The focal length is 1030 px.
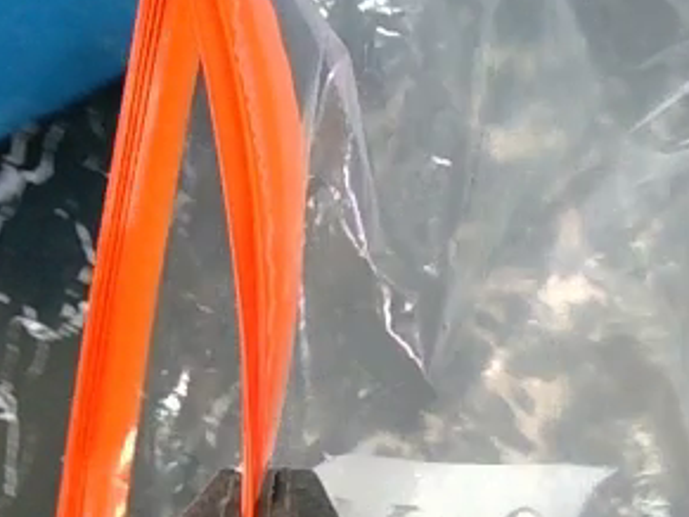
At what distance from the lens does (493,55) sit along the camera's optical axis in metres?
0.338

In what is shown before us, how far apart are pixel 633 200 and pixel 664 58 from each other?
0.147ft

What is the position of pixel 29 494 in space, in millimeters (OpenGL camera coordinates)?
(-114, -85, -360)

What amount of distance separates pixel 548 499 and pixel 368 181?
11.7cm

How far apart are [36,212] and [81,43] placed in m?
0.074

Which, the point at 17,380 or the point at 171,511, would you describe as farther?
the point at 17,380

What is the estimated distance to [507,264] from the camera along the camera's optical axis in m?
0.320

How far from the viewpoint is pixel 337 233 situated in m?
0.343

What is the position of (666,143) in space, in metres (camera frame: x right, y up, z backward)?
(0.095, 0.033, -0.314)

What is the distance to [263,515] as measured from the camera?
0.429ft

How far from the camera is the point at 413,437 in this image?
0.322m

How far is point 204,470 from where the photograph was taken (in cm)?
34.8

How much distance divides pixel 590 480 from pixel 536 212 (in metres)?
0.083

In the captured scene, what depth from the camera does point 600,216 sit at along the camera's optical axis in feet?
1.033

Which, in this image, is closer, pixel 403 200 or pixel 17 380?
pixel 403 200

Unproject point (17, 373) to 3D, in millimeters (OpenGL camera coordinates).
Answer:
(-122, -43, -376)

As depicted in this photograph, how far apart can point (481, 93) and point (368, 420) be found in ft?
0.362

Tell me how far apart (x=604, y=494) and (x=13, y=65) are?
0.233m

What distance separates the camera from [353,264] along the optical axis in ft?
1.114

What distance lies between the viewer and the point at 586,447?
302 mm
